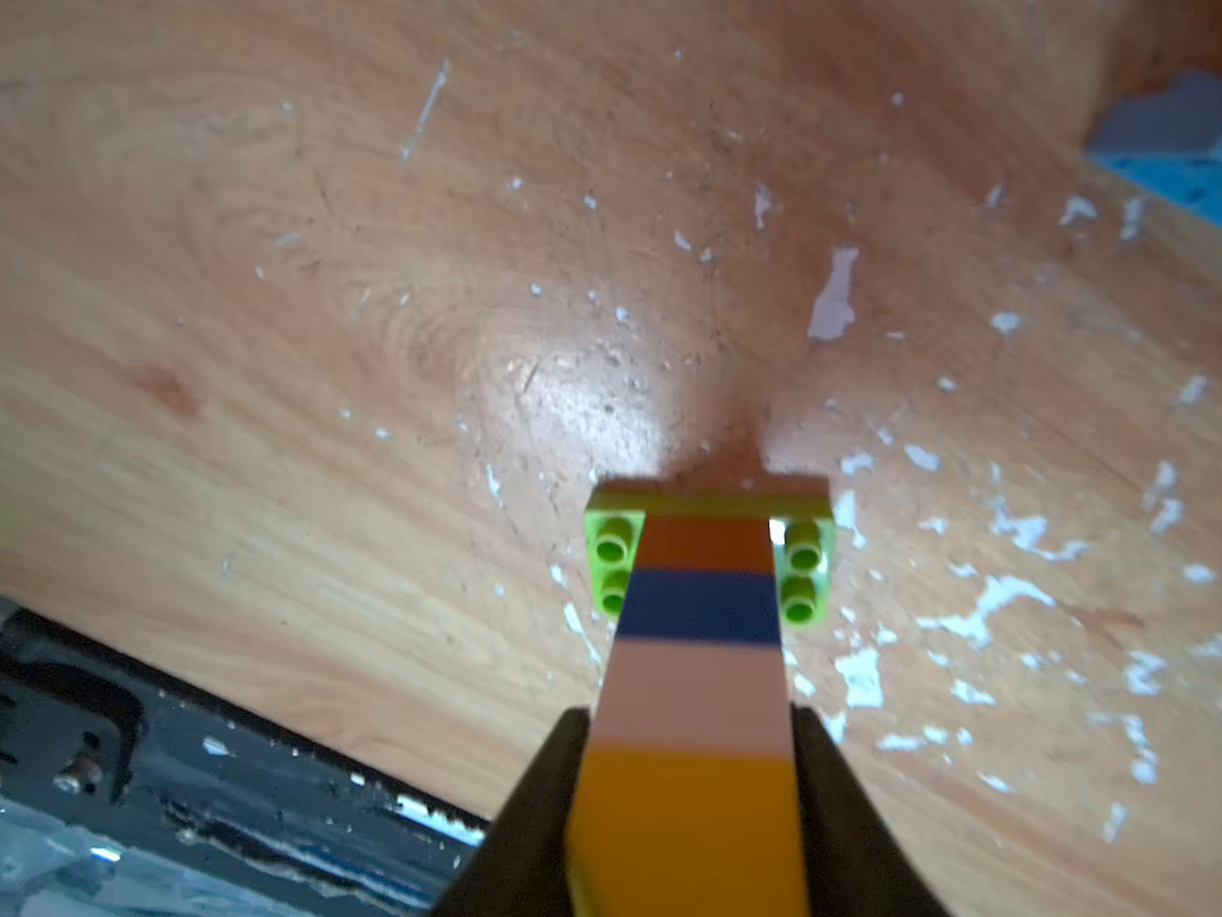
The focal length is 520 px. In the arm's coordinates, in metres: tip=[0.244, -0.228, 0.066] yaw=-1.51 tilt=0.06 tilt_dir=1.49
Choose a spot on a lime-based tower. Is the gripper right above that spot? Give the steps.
Lime-based tower: at (698, 607)
Going straight down, the gripper lands at: (690, 537)
Gap right in the image ~ 0.003 m
Gap up in the image ~ 0.013 m, ignoring height (the point only appears below the landing spot because of the viewpoint)
Image right, in the arm's axes = (cos(yaw), sin(yaw)) = (cos(-1.51), sin(-1.51)) = (0.061, -0.998)
Image up, in the arm's axes = (-sin(yaw), cos(yaw)) = (0.998, 0.061)
Move = gap right * image right + gap up * image up = 0.003 * (0.061, -0.998) + 0.013 * (0.998, 0.061) = (0.013, -0.002) m
Goal = tip + move = (0.244, -0.228) + (0.013, -0.002) = (0.257, -0.230) m
Length of the move = sqrt(0.013**2 + (-0.002)**2) = 0.013 m
Lined up (within 0.02 m)? 0.013 < 0.02, so yes
